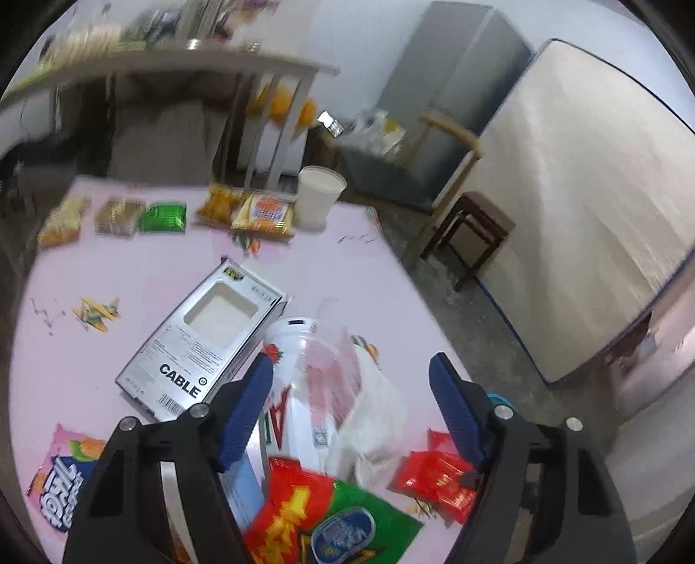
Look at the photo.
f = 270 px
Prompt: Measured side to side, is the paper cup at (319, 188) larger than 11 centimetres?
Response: Nope.

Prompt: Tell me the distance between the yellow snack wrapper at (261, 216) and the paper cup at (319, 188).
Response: 9.4 centimetres.

